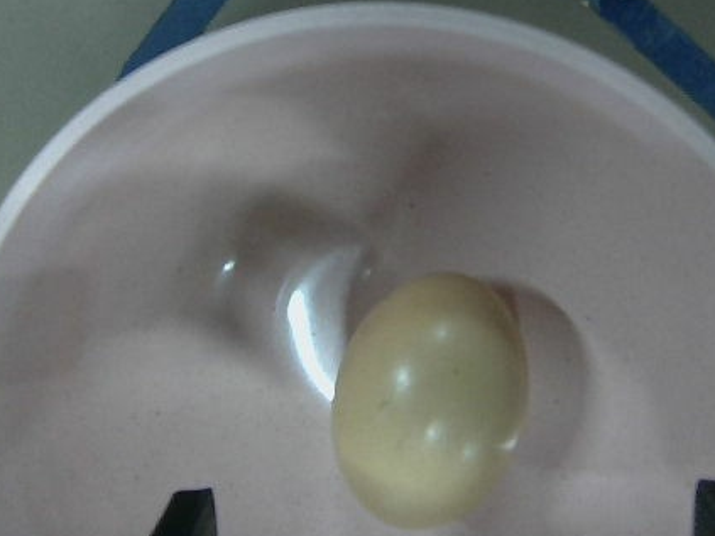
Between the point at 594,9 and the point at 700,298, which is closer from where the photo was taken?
the point at 700,298

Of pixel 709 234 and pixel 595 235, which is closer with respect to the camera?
pixel 709 234

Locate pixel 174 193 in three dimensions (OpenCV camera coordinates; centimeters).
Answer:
(-3.7, -1.5, 15.9)

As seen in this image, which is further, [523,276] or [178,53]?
[523,276]

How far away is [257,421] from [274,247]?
44 mm

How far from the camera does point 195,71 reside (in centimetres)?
12.2

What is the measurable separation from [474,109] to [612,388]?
76 millimetres

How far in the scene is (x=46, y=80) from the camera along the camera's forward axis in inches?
7.42

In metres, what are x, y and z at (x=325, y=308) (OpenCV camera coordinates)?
(-0.008, 0.010, 0.191)

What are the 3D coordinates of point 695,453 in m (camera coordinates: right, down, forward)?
(0.070, 0.039, 0.162)

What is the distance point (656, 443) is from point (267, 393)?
0.298ft

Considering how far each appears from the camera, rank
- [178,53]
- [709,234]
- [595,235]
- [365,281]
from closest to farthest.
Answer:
[178,53] < [709,234] < [595,235] < [365,281]

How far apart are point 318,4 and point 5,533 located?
127 mm

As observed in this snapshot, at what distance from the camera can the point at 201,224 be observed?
0.173 m

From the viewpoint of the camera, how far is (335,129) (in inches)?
6.39

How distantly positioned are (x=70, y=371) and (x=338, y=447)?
5.8 centimetres

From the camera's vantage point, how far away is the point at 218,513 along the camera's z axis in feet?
0.621

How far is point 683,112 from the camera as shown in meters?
0.180

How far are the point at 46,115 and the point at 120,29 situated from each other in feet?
0.092

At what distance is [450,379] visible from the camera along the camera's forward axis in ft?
0.534

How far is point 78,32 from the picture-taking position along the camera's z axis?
0.185 m

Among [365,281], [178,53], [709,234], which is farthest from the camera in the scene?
[365,281]

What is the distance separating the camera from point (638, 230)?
0.514 ft
